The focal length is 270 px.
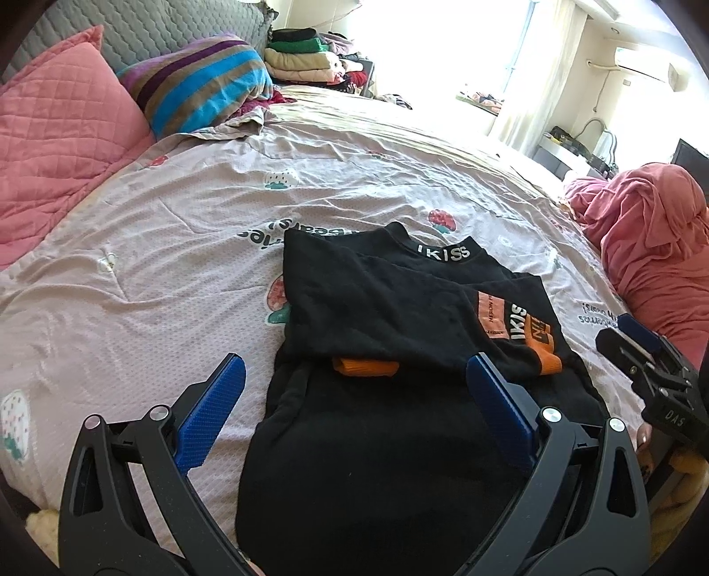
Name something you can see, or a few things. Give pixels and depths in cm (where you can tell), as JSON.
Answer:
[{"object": "bed sheet", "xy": [177, 230], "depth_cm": 29.4}, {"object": "pink quilted pillow", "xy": [57, 133]}, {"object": "striped pillow", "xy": [200, 84], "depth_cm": 46.8}]

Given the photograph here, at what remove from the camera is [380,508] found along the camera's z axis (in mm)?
131

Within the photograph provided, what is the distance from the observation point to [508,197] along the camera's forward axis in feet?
2.11

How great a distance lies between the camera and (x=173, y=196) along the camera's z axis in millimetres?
335

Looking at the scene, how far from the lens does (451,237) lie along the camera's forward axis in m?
0.43

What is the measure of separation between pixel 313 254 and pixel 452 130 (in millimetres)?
1448

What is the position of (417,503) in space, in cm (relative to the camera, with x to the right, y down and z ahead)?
(4.4, 15.2, 13.9)

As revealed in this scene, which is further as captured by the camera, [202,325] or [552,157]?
[552,157]

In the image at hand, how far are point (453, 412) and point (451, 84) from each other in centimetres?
296.8

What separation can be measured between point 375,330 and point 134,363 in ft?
0.71

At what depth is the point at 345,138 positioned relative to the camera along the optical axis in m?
0.61

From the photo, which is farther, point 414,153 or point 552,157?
point 552,157

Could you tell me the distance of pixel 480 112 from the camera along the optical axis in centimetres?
221.3

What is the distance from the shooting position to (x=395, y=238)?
358 millimetres

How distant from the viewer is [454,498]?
146 millimetres

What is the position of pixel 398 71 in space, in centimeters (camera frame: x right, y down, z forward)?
(43.0, -206.6, 205.2)

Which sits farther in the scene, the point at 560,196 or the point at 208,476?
the point at 560,196

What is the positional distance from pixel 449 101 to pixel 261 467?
301.2 cm
